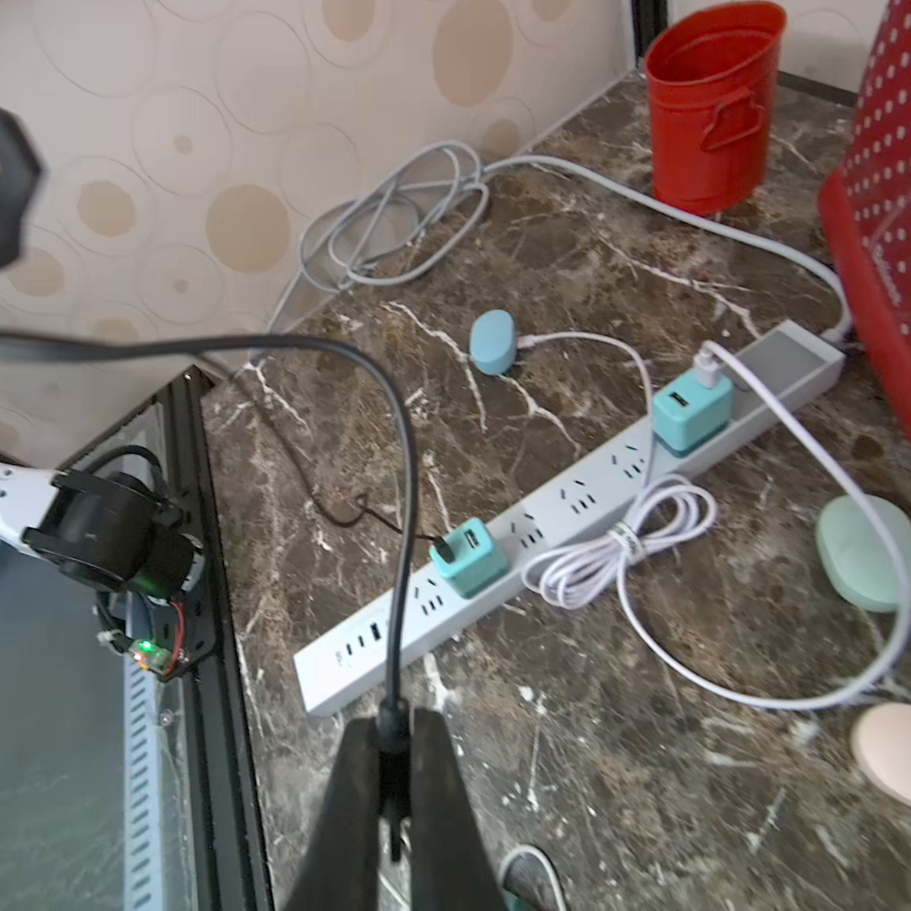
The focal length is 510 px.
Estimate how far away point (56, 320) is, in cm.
63.9
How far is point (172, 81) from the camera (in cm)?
52.8
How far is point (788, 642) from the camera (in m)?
0.295
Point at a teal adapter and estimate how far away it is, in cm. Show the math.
Pixel: (475, 567)
Edge pixels: (450, 533), (487, 585)
Apparent size = sqrt((487 - 450)**2 + (585 - 533)**2) = 64 px
Real size ~ 4.2 cm
Depth = focal length * real size / apparent size = 510 * 4.2 / 64 = 33.5 cm
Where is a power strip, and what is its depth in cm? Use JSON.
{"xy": [587, 495], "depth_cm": 35.6}
